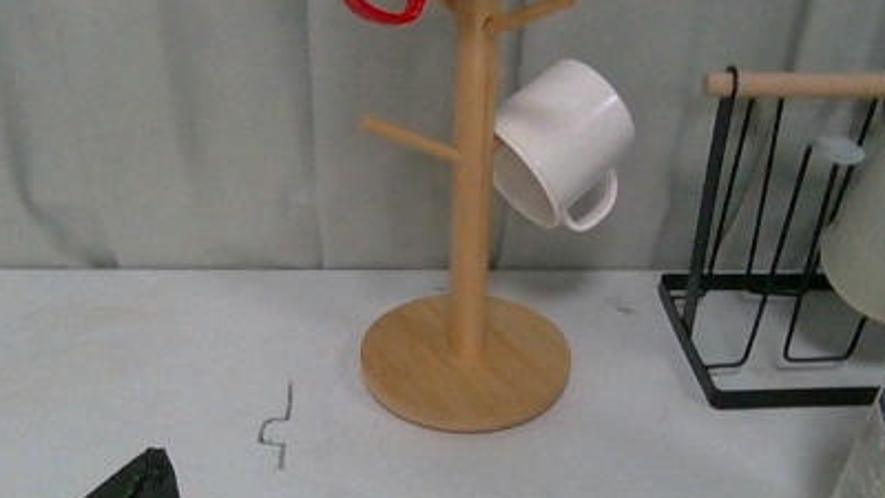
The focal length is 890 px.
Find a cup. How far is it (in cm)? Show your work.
Pixel: (565, 127)
Edges: (511, 203), (619, 95)
Span in pixels = √((619 − 511)² + (203 − 95)²) = 153 px
Physical span ≈ 8.6 cm
Depth = focal length × physical span / span in pixels = 890 × 8.6 / 153 = 50.0 cm
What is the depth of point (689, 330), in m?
0.55
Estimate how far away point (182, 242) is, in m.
0.61
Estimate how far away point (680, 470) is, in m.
0.47
